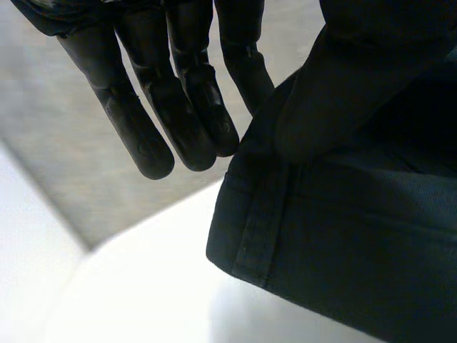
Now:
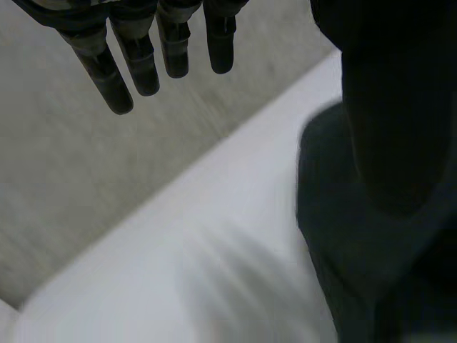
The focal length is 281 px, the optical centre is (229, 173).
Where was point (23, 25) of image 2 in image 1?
out of view
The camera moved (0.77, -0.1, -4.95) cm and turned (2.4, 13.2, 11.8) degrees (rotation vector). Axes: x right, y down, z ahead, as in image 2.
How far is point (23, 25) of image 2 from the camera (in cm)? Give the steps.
Match in image 1: out of view, so can't triangulate
Depth ≈ 48.9 cm
